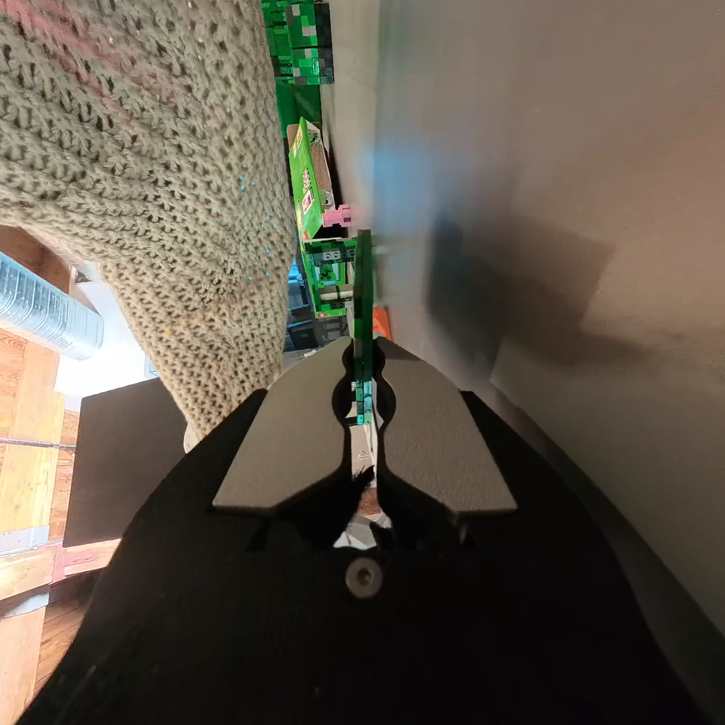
Is the spot at (1, 521) nearer to the camera than the spot at (589, 432), or the other way round? Tell me briefly.
=> The spot at (589, 432), by the look of it.
Is the spot at (345, 160) nearer to the camera than the spot at (13, 4), or the other way round? Tell me briefly.
=> The spot at (13, 4), by the look of it.
Is the spot at (345, 334) nearer to the camera than the spot at (319, 525), or the other way round? Tell me briefly.
=> The spot at (319, 525), by the look of it.
Depth estimate for the spot at (494, 497), please. Tell me briefly.
=> 6.6 cm or so.
Determine the distance from the spot at (319, 525) to the spot at (1, 521). Answer in a sentence.
=> It's about 366.8 cm.
